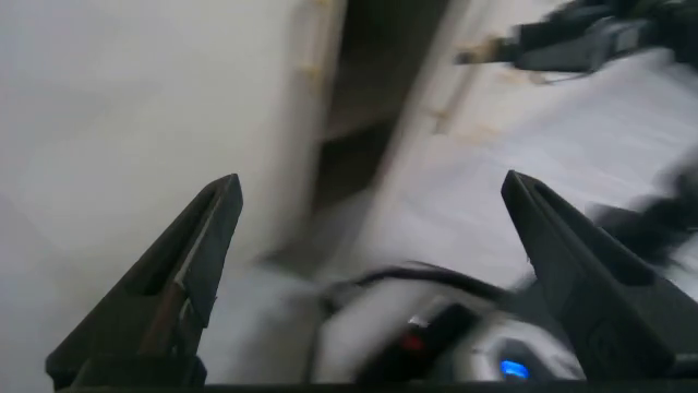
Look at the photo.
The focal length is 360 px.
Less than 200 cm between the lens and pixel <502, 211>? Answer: yes
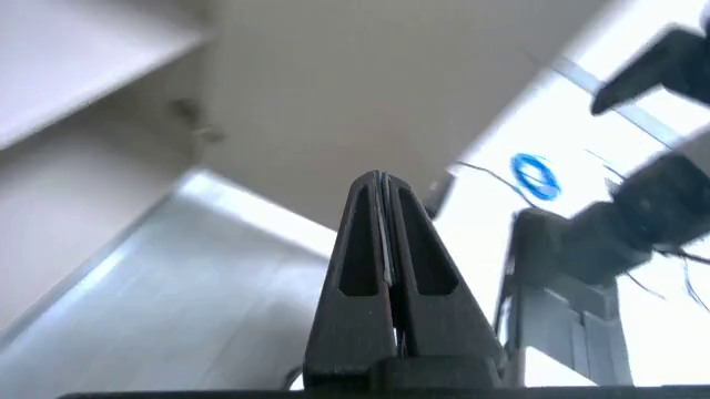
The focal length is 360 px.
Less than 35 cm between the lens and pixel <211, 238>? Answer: no
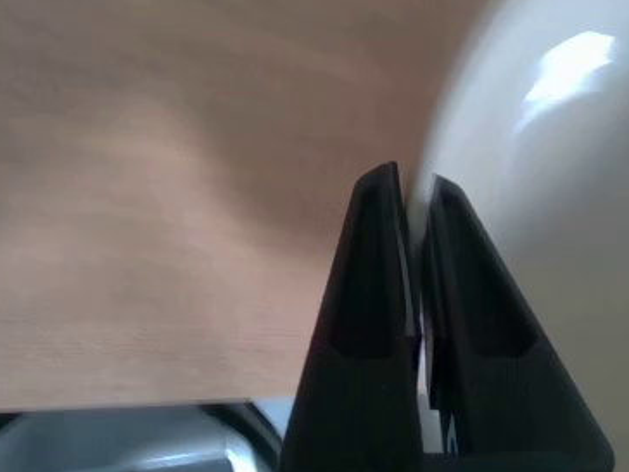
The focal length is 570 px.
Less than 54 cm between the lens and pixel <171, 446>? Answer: no
